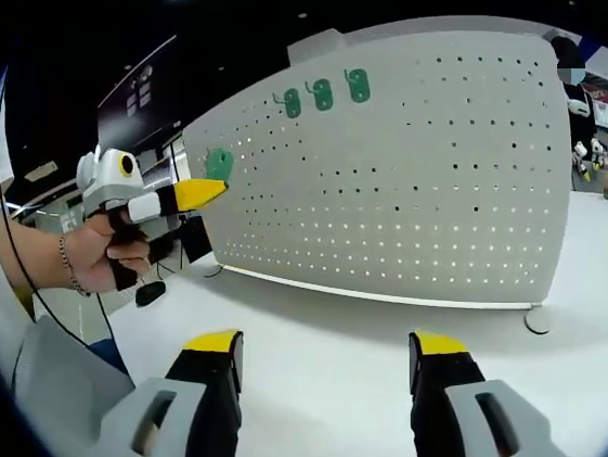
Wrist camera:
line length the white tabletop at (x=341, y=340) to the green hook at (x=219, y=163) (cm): 26.5
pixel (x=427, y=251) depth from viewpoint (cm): 27.4
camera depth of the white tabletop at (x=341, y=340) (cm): 28.5
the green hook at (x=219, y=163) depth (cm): 20.7
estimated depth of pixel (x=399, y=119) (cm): 23.2
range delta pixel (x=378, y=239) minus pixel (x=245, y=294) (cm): -13.7
